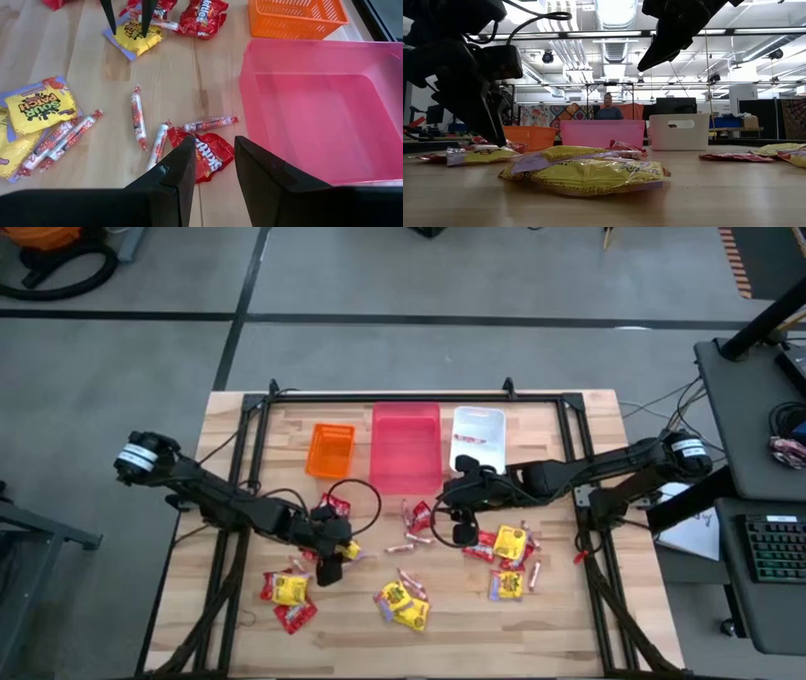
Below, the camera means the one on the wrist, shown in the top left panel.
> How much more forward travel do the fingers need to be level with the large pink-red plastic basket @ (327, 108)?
Approximately 201 mm.
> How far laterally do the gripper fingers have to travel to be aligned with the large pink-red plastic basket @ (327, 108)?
185 mm right.
